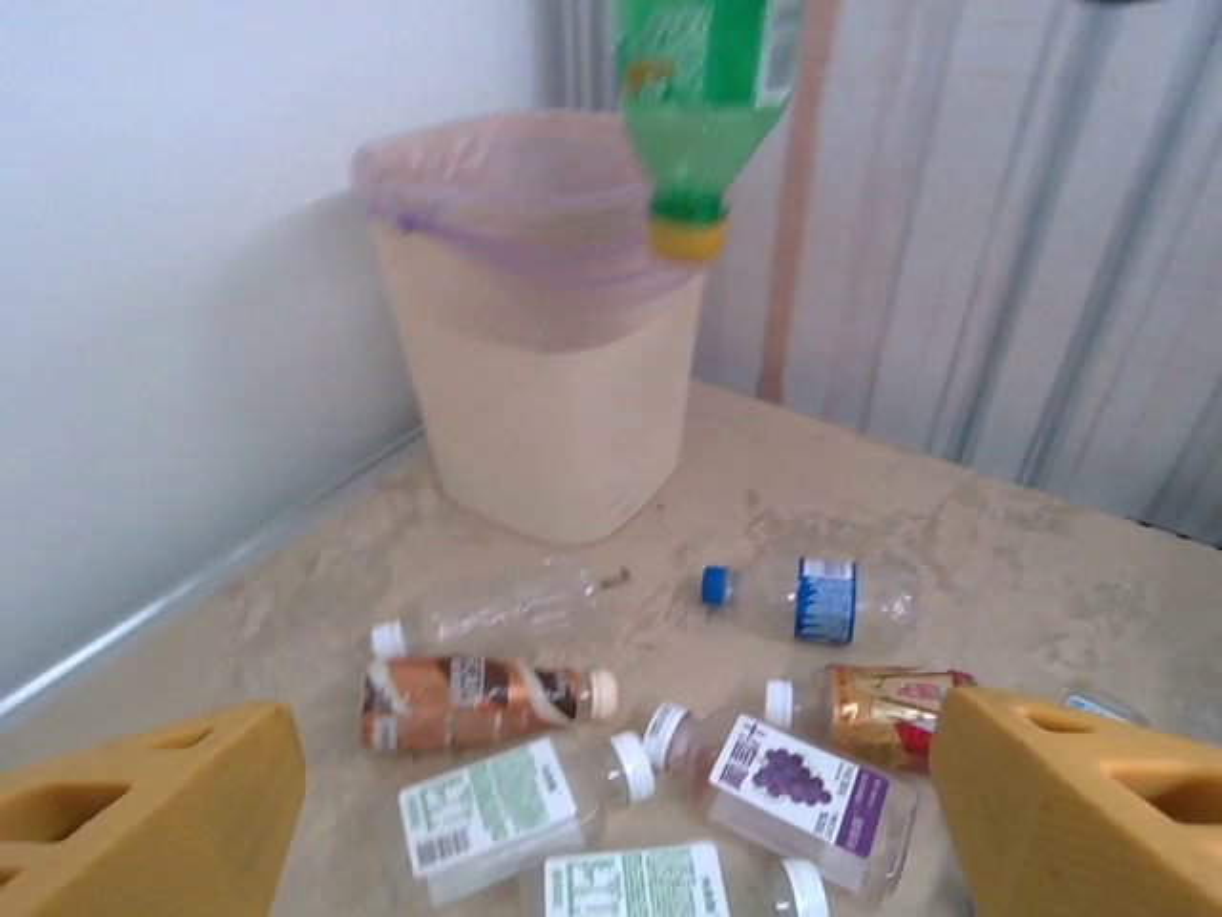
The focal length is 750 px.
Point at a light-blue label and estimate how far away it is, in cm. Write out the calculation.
Pixel: (825, 602)
Edge pixels: (822, 643), (828, 561)
Apparent size = √((828 − 822)² + (643 − 561)²) = 82 px
True size ≈ 5.9 cm
Distance = focal length × true size ÷ apparent size = 750 × 5.9 ÷ 82 = 54.0 cm
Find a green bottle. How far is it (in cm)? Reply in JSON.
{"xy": [707, 65], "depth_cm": 24.0}
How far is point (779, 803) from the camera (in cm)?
41.9
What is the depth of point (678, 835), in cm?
44.4
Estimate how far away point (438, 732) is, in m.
0.462
